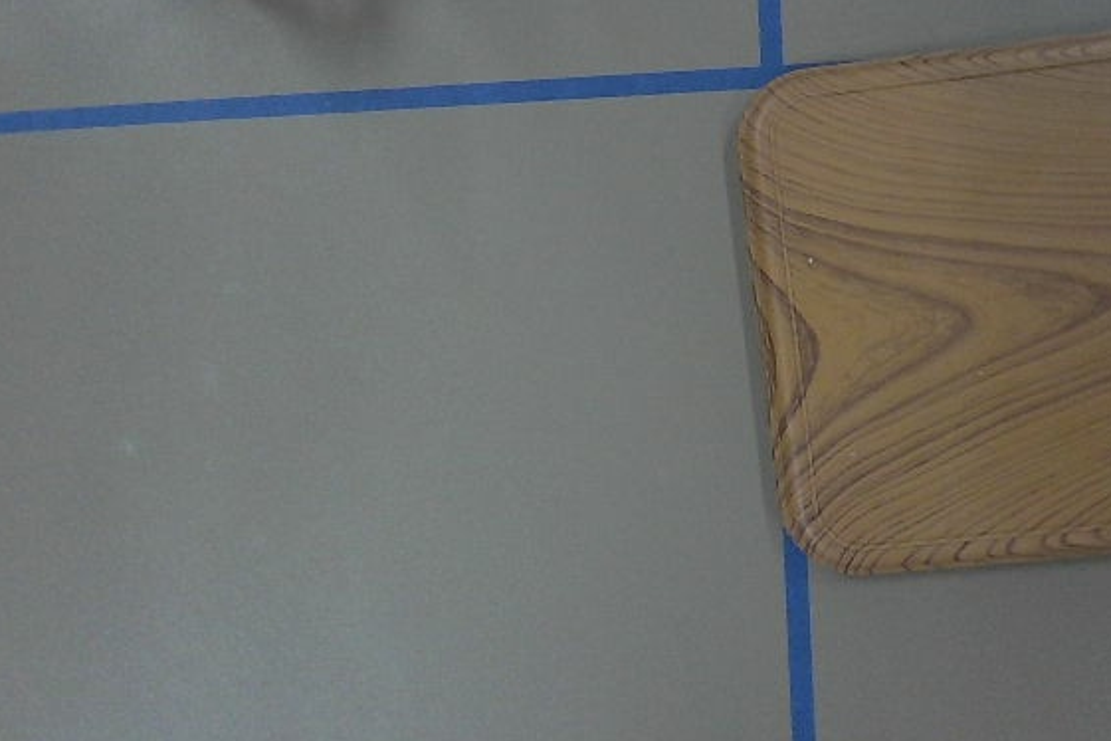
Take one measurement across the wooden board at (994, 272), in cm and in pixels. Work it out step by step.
Real span ≈ 21.3 cm
Edge pixels: (975, 53), (1020, 560)
Span in the image = √((1020 − 975)² + (560 − 53)²) = 509 px
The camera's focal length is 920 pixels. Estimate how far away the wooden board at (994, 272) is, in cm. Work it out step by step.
Depth = focal length × real span ÷ span in the image = 920 × 21.3 ÷ 509 = 38.5 cm
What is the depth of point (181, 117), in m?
0.431
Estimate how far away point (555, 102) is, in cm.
41.7
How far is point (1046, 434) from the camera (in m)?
0.381
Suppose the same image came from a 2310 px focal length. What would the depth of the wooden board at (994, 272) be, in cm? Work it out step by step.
Depth = focal length × real span ÷ span in the image = 2310 × 21.3 ÷ 509 = 96.7 cm
